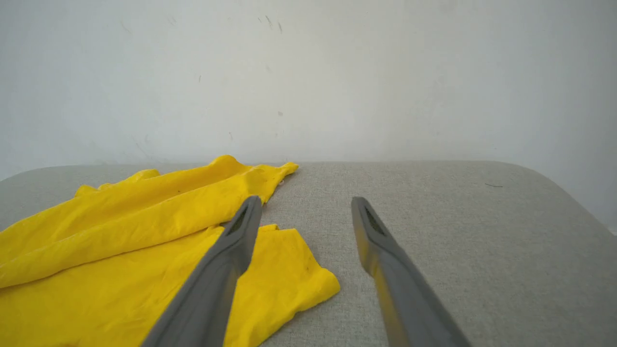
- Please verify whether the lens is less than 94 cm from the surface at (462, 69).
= Yes
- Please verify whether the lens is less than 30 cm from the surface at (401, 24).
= No
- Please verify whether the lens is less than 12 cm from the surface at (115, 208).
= No
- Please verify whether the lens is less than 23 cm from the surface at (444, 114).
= No
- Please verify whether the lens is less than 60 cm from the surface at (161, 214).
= Yes
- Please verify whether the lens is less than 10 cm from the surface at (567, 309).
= No
